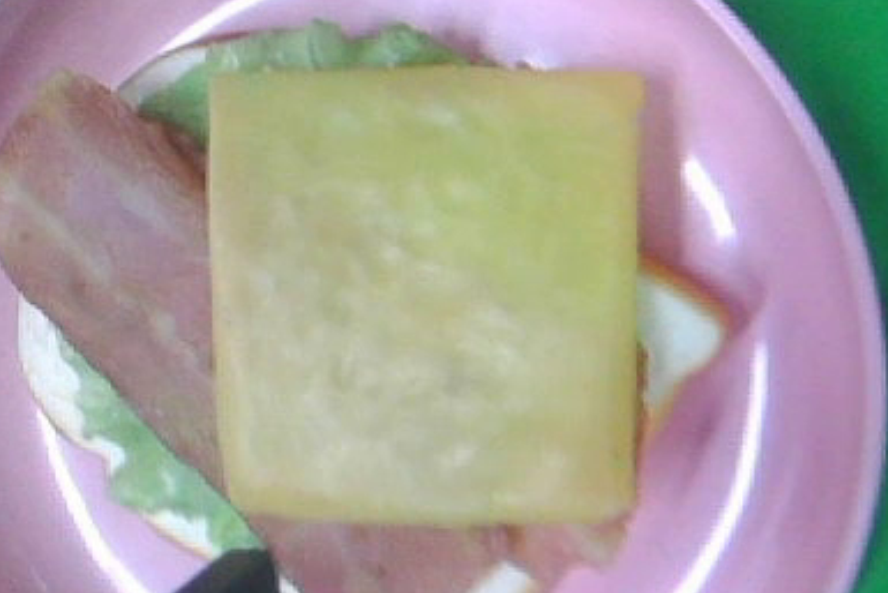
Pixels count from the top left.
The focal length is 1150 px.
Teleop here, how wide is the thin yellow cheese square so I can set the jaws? about 0.081m
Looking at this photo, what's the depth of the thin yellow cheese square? about 0.223m
